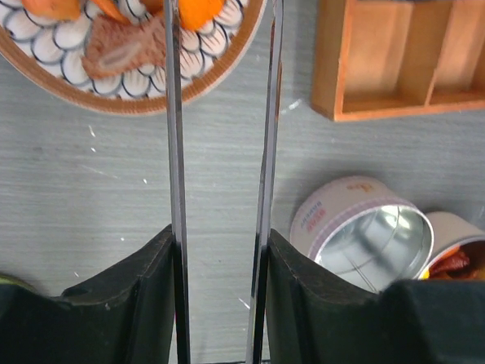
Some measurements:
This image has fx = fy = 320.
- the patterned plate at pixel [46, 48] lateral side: Left
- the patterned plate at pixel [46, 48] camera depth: 9.2 in
